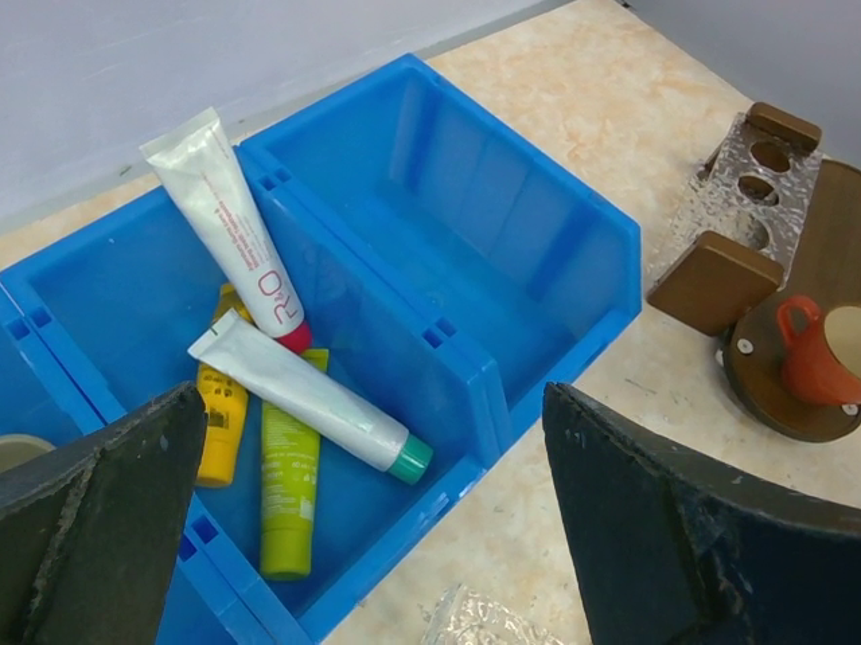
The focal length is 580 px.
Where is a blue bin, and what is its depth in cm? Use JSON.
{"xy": [495, 242], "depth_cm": 44.5}
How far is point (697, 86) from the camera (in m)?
0.62
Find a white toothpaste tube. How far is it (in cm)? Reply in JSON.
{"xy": [190, 155], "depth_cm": 32.0}
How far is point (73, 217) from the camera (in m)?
0.45
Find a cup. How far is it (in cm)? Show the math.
Pixel: (852, 363)
Endpoints: (849, 305), (849, 403)
Size in the image = 403 - 305 = 98 px
Physical size: about 6.5 cm
Distance from the camera = focal length * physical size / size in the image = 580 * 6.5 / 98 = 38.5 cm
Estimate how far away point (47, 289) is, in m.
0.31
